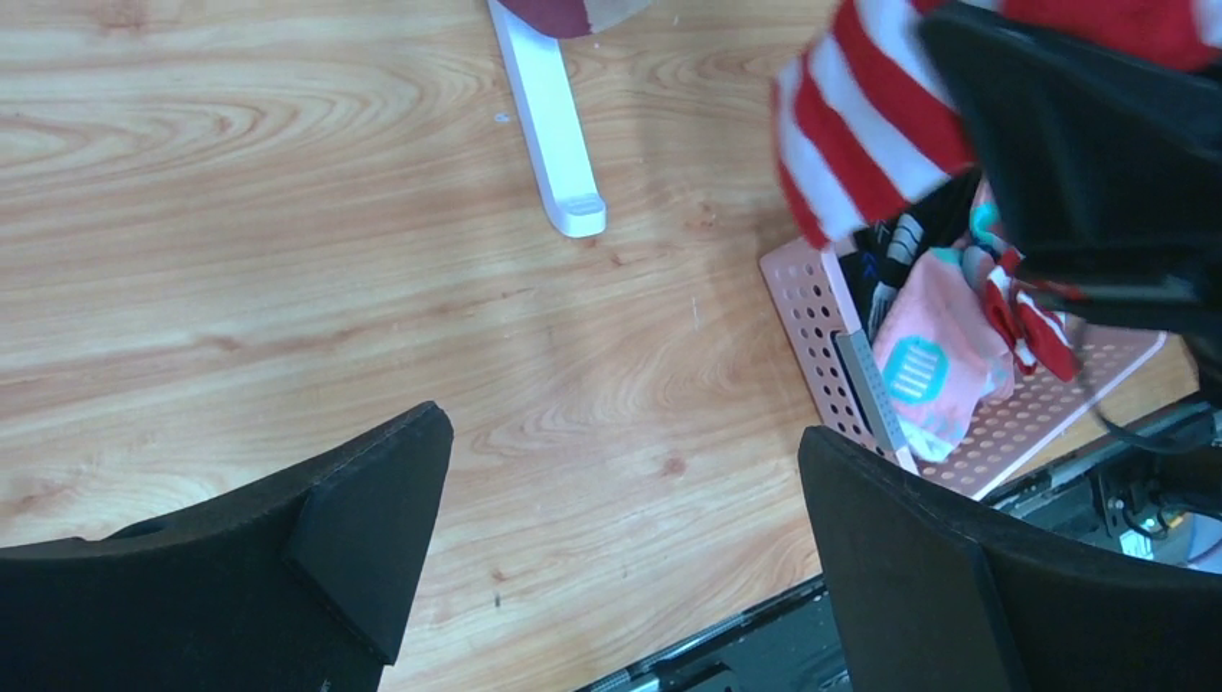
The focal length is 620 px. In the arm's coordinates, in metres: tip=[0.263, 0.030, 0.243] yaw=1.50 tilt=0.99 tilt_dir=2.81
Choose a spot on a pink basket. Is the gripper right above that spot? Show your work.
Pink basket: at (1016, 426)
Spot straight below the gripper: (478, 406)
Offset right in the picture ≈ 0.382 m
Offset up in the picture ≈ -0.008 m
Picture right, in the arm's axes = (cos(yaw), sin(yaw)) = (cos(1.50), sin(1.50)) = (0.071, 0.997)
Picture up, in the arm's axes = (-sin(yaw), cos(yaw)) = (-0.997, 0.071)
Move = offset right * picture right + offset up * picture up = 0.382 * (0.071, 0.997) + (-0.008) * (-0.997, 0.071) = (0.035, 0.380) m
Target = tip + move = (0.263, 0.030) + (0.035, 0.380) = (0.298, 0.410) m
Length of the move = sqrt(0.035^2 + 0.380^2) = 0.382 m
Lined up (within 0.02 m)? 0.382 >= 0.02, so no
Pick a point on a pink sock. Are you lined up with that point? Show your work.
Pink sock: at (944, 356)
Spot straight below the gripper: (478, 406)
Offset right in the picture ≈ 0.319 m
Offset up in the picture ≈ 0.041 m
Picture right, in the arm's axes = (cos(yaw), sin(yaw)) = (cos(1.50), sin(1.50)) = (0.071, 0.997)
Picture up, in the arm's axes = (-sin(yaw), cos(yaw)) = (-0.997, 0.071)
Move = offset right * picture right + offset up * picture up = 0.319 * (0.071, 0.997) + 0.041 * (-0.997, 0.071) = (-0.018, 0.321) m
Target = tip + move = (0.263, 0.030) + (-0.018, 0.321) = (0.245, 0.351) m
Length of the move = sqrt((-0.018)^2 + 0.321^2) = 0.322 m
Lined up (within 0.02 m)? 0.322 >= 0.02, so no
